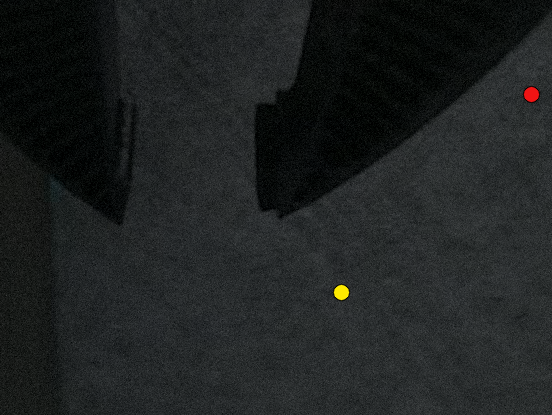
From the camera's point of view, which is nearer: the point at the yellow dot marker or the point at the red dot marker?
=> point at the yellow dot marker
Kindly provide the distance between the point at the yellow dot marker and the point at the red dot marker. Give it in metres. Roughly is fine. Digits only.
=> 0.10
